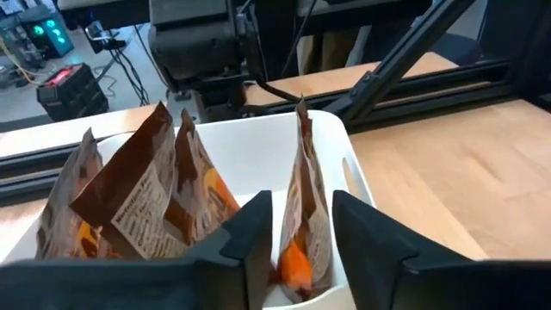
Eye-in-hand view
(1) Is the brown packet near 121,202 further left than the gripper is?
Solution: Yes.
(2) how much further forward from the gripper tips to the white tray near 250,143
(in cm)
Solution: About 13 centimeters.
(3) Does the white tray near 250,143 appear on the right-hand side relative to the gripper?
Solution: No.
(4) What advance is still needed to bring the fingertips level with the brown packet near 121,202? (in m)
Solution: About 0.01 meters.
